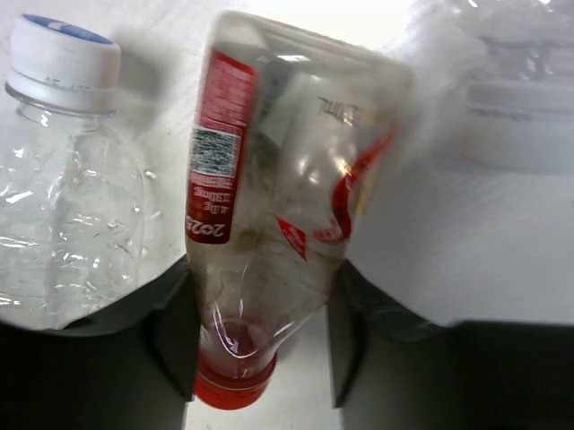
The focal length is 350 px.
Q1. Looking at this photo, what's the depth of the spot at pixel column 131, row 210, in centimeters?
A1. approximately 16.8 cm

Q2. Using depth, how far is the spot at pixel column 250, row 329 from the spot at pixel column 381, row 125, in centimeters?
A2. approximately 8.6 cm

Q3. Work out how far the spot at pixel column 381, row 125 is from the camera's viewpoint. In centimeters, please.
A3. approximately 12.0 cm

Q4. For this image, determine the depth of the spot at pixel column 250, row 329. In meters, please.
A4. approximately 0.129 m

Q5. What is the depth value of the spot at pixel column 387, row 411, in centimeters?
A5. approximately 7.4 cm

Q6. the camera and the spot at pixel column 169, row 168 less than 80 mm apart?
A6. no

